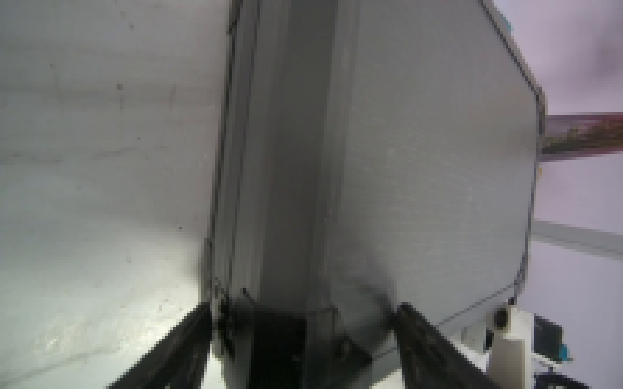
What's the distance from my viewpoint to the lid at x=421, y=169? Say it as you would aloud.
one hundred three millimetres

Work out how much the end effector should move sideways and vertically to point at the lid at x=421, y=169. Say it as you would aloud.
right fifty-four millimetres and up fifty millimetres

